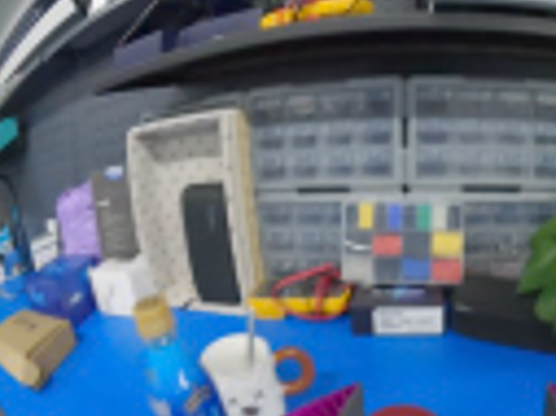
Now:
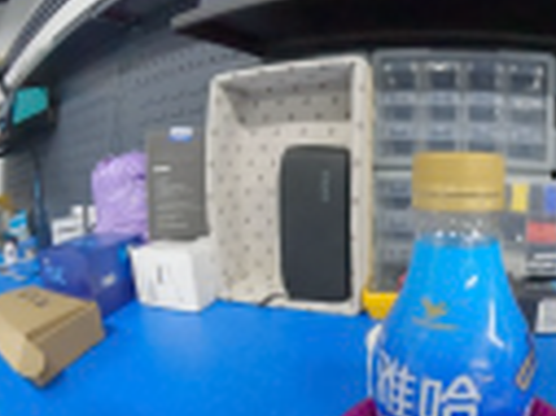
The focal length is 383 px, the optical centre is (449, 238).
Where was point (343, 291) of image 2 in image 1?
[235, 297]
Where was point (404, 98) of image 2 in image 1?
[273, 131]
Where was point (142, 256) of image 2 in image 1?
[97, 276]
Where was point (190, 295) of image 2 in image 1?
[132, 305]
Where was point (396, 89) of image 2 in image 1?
[266, 124]
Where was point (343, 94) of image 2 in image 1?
[225, 132]
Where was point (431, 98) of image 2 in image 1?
[294, 129]
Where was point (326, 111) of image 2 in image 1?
[214, 148]
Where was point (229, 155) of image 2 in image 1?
[150, 189]
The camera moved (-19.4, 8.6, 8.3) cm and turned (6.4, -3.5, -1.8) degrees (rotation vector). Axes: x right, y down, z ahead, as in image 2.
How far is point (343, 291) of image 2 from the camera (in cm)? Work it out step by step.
In image 1: (235, 297)
Lens distortion: too large to triangulate
Depth ≈ 52.7 cm
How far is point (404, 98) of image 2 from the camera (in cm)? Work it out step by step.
In image 1: (273, 131)
Lens distortion: too large to triangulate
Depth ≈ 54.8 cm
